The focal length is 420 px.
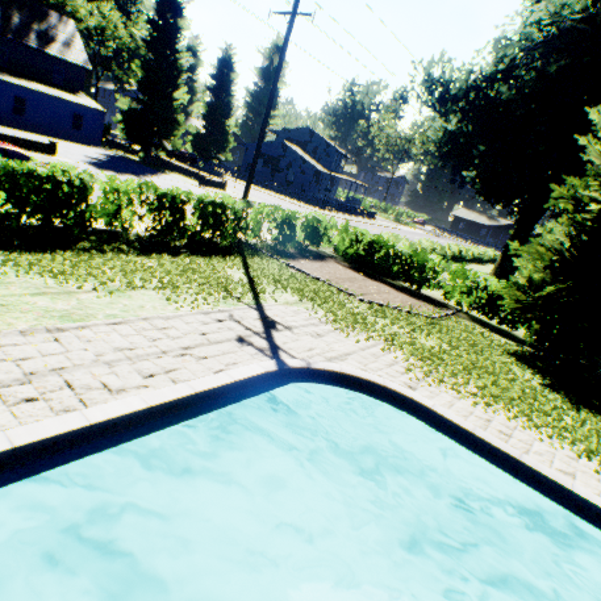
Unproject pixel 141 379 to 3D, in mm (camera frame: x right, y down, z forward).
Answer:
(-2413, 1192, 6225)

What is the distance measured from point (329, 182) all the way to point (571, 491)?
67.1m

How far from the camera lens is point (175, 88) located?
39212mm

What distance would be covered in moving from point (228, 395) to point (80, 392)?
237 centimetres

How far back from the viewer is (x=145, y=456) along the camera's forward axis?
6.06 m

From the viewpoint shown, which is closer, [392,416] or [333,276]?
[392,416]

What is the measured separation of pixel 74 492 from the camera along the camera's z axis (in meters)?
5.25

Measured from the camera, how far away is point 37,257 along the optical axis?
367 inches

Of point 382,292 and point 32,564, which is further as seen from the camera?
point 382,292

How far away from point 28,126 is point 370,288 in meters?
36.1

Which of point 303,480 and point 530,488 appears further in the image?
point 303,480

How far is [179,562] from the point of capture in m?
6.91

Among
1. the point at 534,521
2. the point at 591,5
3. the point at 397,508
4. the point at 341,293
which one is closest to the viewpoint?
the point at 534,521

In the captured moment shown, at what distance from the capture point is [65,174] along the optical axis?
10888 millimetres

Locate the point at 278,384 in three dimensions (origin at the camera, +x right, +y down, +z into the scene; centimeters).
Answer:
(-45, 165, 821)

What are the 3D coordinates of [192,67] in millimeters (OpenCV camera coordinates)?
(-20450, -43781, 78891)

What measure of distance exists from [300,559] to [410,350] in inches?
229

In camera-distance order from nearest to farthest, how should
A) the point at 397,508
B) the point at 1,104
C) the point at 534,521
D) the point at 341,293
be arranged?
the point at 534,521
the point at 397,508
the point at 341,293
the point at 1,104

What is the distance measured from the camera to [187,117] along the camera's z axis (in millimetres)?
74358

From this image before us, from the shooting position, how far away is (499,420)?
8950 millimetres

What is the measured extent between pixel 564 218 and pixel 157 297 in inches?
497

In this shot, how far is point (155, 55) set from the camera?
3808 cm

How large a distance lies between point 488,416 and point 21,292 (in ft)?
31.5
